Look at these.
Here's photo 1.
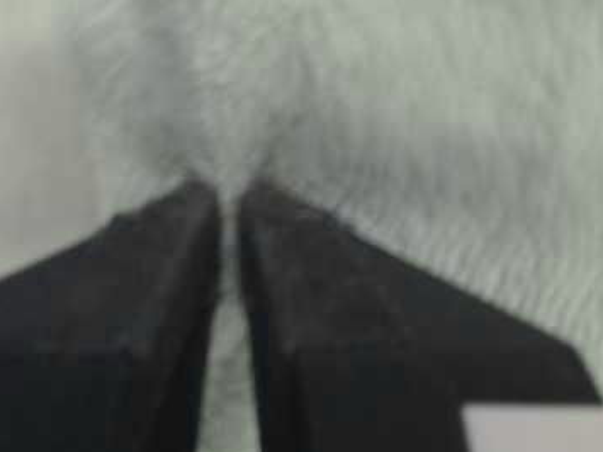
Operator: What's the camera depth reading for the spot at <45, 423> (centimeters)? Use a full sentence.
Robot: Seen from the camera, the spot at <45, 423> lies at a depth of 7.2 centimetres.
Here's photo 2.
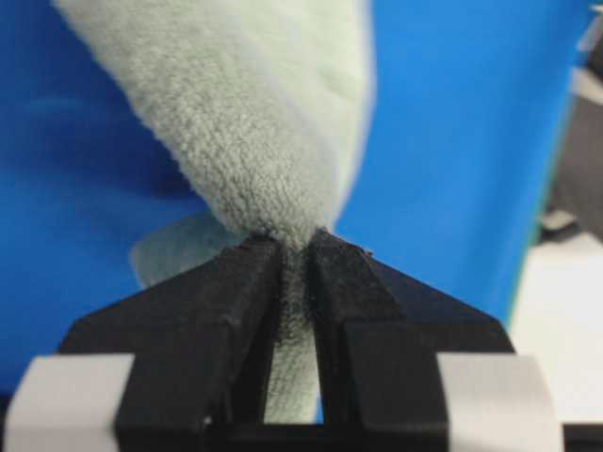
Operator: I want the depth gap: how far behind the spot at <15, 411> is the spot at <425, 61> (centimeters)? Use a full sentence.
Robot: Compared with the spot at <15, 411>, the spot at <425, 61> is farther from the lens by 24.1 centimetres.
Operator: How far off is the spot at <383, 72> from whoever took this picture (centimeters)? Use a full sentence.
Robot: Looking through the camera, the spot at <383, 72> is about 32.5 centimetres away.
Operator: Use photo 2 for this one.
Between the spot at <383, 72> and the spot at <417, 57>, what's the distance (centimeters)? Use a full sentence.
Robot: As the crow flies, the spot at <383, 72> to the spot at <417, 57> is 2.1 centimetres.
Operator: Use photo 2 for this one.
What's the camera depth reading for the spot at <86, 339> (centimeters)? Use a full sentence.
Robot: From where the picture was taken, the spot at <86, 339> is about 9.7 centimetres away.
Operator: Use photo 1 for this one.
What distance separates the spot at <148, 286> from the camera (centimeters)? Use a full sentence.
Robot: The depth at the spot at <148, 286> is 9.8 centimetres.
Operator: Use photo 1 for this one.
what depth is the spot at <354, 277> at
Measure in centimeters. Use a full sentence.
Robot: The depth of the spot at <354, 277> is 10.3 centimetres.
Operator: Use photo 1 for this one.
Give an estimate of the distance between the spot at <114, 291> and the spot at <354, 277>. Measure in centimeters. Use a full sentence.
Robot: Taking depth into account, the spot at <114, 291> and the spot at <354, 277> are 2.3 centimetres apart.
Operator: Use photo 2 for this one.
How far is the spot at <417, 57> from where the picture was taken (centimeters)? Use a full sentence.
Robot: The estimated depth of the spot at <417, 57> from the camera is 32.7 centimetres.
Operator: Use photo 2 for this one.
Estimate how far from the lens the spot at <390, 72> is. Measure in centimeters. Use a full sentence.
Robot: The distance from the camera to the spot at <390, 72> comes out to 32.5 centimetres.
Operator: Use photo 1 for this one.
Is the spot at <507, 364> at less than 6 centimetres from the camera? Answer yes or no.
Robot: no
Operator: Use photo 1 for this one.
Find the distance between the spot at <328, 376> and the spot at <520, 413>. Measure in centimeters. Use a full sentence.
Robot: The Euclidean distance from the spot at <328, 376> to the spot at <520, 413> measures 1.4 centimetres.
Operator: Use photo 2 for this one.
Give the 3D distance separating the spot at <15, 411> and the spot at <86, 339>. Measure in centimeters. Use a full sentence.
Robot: The straight-line distance between the spot at <15, 411> and the spot at <86, 339> is 1.5 centimetres.
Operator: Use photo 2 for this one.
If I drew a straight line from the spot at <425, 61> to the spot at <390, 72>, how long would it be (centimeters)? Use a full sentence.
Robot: The direct distance between the spot at <425, 61> and the spot at <390, 72> works out to 2.1 centimetres.
